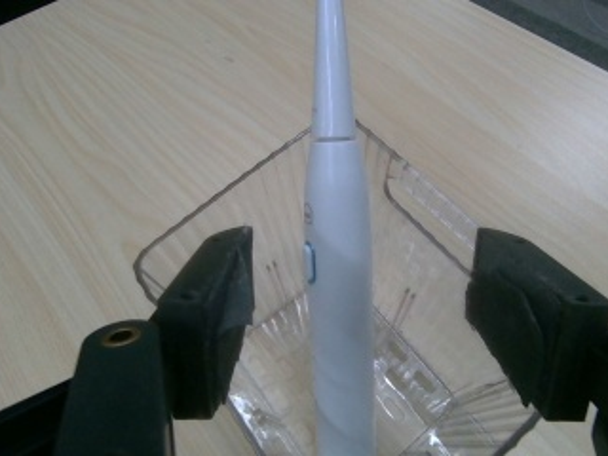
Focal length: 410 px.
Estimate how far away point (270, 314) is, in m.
0.221
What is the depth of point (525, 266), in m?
0.081
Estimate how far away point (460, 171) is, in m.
0.275
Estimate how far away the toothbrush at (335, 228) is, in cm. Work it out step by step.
Real size: about 2.1 cm
Opposite edges: (305, 229), (368, 227)
Apparent size = sqrt((368 - 305)^2 + (229 - 227)^2) = 63 px
Distance from the camera = focal length * real size / apparent size = 410 * 2.1 / 63 = 13.7 cm
